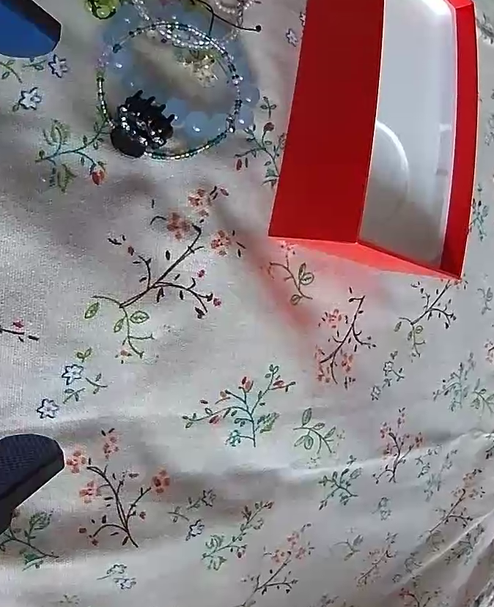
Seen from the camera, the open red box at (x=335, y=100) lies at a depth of 18.5 cm.
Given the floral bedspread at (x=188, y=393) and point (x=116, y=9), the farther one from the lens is the floral bedspread at (x=188, y=393).
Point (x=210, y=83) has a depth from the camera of 18.6 cm.
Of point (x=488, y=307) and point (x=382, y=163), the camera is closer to point (x=382, y=163).
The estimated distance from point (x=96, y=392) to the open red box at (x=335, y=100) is 16.3 cm.
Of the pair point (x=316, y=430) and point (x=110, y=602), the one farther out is point (x=316, y=430).
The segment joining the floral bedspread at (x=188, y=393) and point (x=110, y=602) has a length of 12.3 cm.
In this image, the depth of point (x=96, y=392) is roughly 17.8 cm.
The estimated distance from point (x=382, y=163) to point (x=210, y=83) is 9.2 cm.
